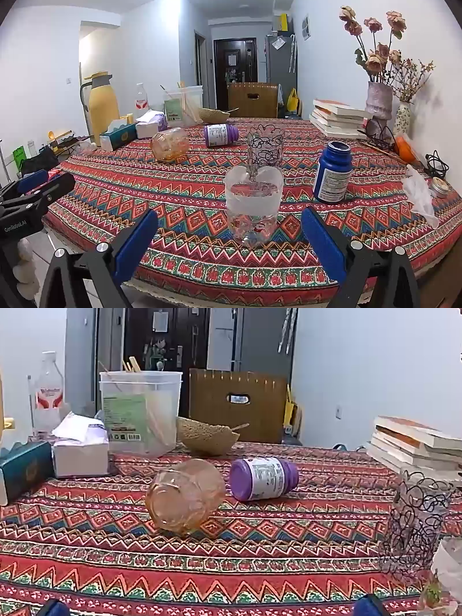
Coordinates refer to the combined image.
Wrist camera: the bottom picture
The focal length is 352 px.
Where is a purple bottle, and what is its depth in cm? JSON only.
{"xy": [262, 478], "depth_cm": 50.3}
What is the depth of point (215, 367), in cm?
472.5
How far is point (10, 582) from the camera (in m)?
0.30
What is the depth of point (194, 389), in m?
1.33
